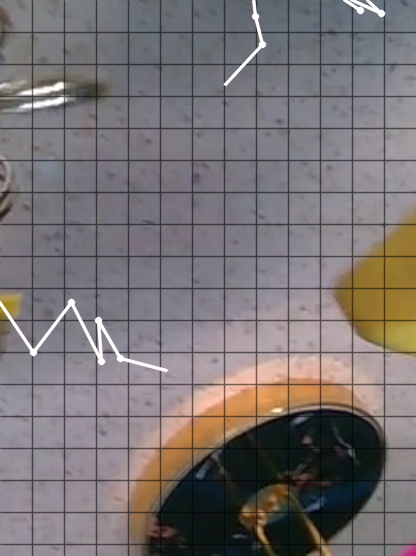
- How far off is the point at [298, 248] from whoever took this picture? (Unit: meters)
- 0.393 meters.
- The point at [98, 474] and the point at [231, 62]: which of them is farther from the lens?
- The point at [98, 474].
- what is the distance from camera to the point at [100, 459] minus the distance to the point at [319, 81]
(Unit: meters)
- 0.077 meters.
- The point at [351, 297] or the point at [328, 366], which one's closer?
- The point at [351, 297].
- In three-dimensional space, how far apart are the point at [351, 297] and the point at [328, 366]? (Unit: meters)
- 0.322 meters.
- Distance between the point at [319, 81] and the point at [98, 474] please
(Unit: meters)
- 0.225 meters.
